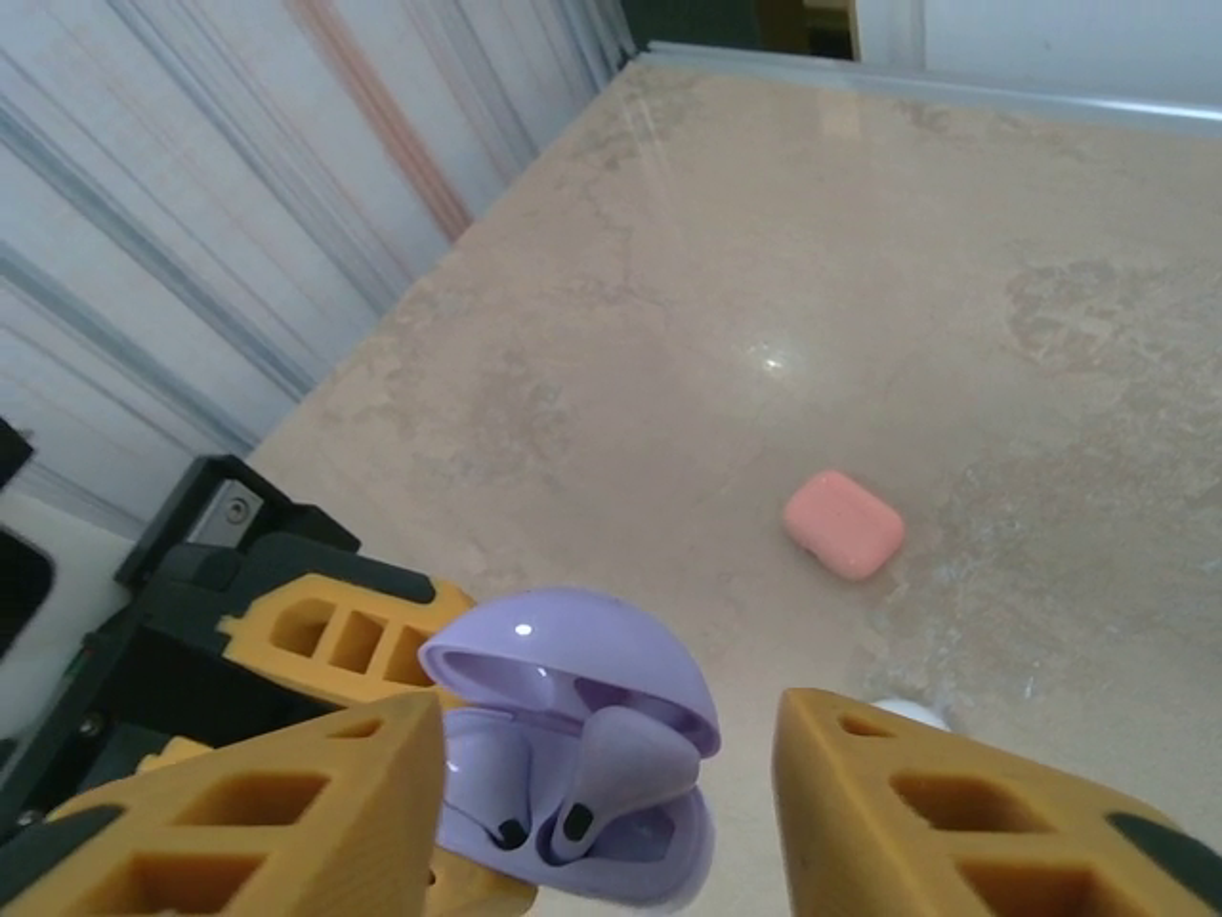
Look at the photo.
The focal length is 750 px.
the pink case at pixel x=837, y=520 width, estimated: 5.7 cm.
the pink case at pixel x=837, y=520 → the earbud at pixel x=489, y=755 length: 31.6 cm.
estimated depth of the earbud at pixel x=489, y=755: 10.7 cm.
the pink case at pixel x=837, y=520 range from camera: 39.2 cm.
